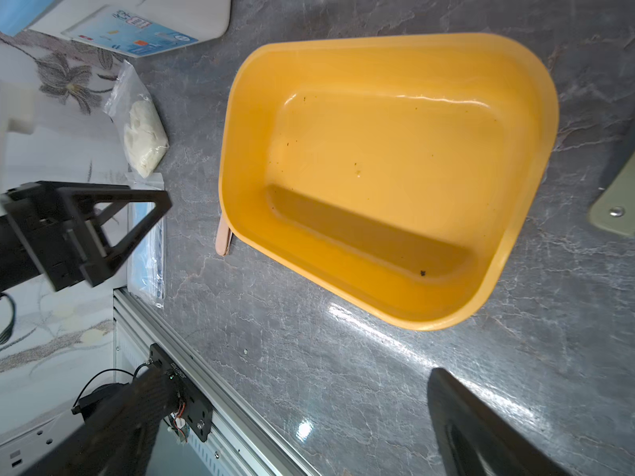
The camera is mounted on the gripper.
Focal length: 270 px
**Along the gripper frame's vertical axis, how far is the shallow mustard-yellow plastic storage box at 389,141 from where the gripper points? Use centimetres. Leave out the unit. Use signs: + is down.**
-4.9

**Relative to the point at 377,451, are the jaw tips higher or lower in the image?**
higher

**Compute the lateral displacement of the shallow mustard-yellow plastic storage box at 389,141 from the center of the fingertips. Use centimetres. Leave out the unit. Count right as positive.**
+8.1

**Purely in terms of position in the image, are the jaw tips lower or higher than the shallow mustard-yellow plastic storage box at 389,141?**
lower

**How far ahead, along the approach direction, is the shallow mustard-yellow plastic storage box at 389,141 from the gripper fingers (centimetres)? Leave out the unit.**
17.7

